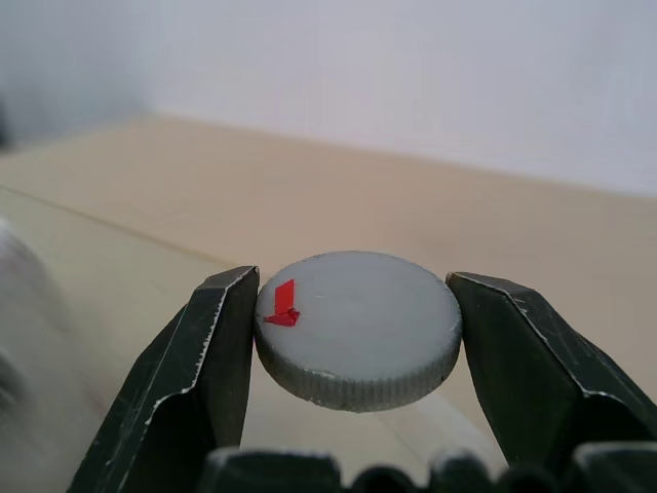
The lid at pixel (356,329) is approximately 0.043 metres in width.
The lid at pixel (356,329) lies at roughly 0.085 metres from the camera.
